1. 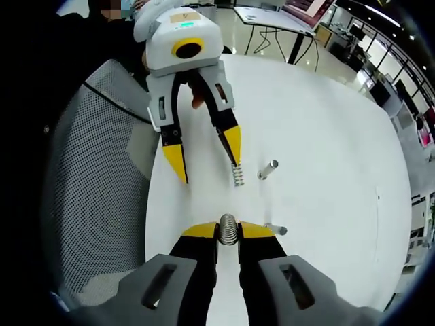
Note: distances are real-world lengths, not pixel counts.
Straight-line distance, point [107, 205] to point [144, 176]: 9.8 cm.
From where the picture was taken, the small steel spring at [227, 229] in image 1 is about 11.5 cm away.
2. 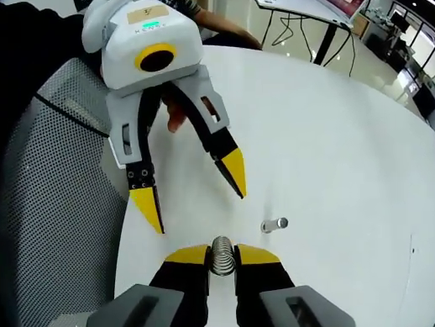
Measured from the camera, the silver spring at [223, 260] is 10.2 cm away.
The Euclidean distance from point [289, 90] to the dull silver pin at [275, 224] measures 27.9 cm.
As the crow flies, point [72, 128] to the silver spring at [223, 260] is 21.8 cm.
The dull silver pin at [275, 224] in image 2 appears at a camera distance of 16.6 cm.
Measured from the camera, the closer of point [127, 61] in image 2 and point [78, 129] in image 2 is point [127, 61] in image 2.
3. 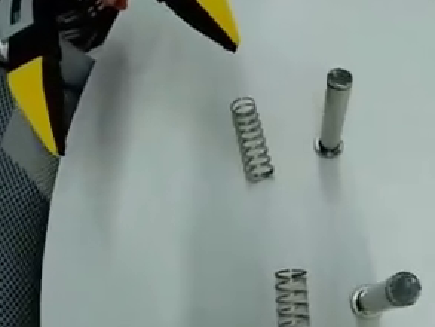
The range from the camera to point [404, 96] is 18.2 cm.
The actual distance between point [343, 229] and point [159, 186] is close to 10.8 cm.
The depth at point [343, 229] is 14.7 cm.
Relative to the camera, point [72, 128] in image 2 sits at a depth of 16.0 cm.
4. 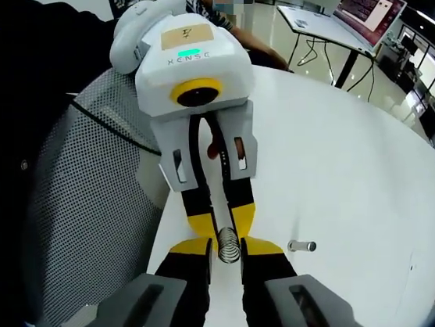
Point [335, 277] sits 15.7 cm from the camera.
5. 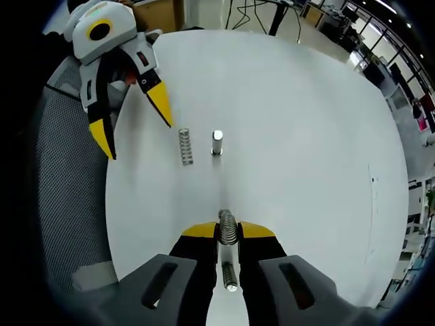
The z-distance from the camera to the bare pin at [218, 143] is 16.0 cm.
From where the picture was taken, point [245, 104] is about 23.3 cm away.
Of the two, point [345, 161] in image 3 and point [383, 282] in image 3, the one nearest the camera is point [383, 282] in image 3.
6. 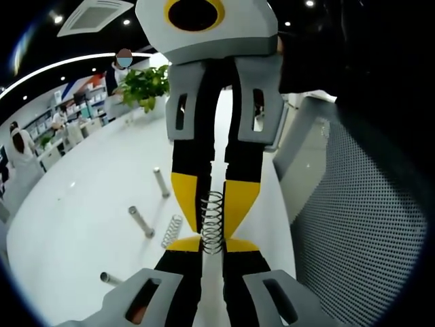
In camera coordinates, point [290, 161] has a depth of 28.3 cm.
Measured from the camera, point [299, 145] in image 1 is 26.5 cm away.
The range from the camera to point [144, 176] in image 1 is 24.9 cm.
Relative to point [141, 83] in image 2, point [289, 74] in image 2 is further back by 23.5 cm.
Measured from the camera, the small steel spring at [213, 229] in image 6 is 10.2 cm away.
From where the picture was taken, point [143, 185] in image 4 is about 22.6 cm away.
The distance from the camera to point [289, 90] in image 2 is 32.4 cm.
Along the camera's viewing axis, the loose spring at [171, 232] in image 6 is 18.3 cm out.
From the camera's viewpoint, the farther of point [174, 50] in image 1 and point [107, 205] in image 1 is point [107, 205] in image 1.
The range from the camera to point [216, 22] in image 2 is 55.2 cm.
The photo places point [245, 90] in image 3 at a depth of 21.0 cm.
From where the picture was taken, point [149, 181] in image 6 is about 28.0 cm away.
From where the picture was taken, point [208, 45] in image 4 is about 6.4 cm away.
